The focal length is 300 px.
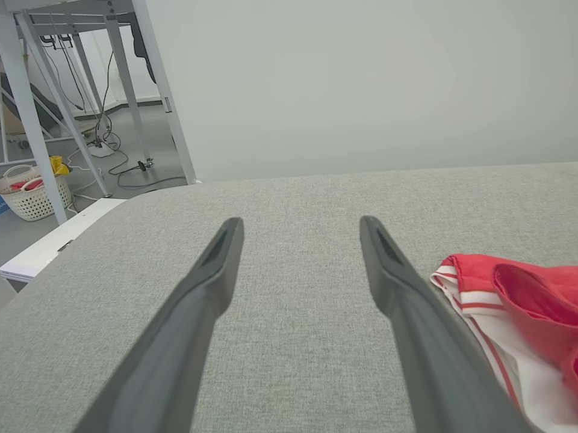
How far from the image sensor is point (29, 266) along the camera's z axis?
2.212ft

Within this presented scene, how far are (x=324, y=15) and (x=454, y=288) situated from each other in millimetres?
527

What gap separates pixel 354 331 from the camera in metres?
0.226

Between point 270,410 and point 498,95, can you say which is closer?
point 270,410

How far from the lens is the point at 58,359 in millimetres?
238

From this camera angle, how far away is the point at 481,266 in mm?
233

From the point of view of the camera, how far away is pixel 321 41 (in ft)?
1.813

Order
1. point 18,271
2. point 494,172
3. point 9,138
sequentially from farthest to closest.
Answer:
point 9,138 > point 18,271 > point 494,172

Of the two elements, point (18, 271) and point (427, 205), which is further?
point (18, 271)

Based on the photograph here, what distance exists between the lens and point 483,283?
224 millimetres

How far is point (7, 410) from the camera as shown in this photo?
8.12 inches

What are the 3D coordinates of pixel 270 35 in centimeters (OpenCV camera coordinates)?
(-3.7, -35.7, 55.7)

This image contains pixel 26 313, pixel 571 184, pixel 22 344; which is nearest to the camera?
pixel 22 344

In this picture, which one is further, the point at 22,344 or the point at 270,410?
the point at 22,344

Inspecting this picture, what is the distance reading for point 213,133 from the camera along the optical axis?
2.284 ft

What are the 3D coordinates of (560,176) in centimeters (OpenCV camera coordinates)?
(37.6, -5.5, 39.0)

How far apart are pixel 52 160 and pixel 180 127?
2.999 ft

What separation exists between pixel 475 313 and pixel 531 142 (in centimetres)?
58.9

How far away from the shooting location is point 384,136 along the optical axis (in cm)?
64.0

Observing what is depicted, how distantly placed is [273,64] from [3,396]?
0.615m

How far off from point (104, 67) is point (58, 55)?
19.12 inches

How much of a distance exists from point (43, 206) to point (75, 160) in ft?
2.454

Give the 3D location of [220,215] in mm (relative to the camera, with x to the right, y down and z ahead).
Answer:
(-89, -2, 384)
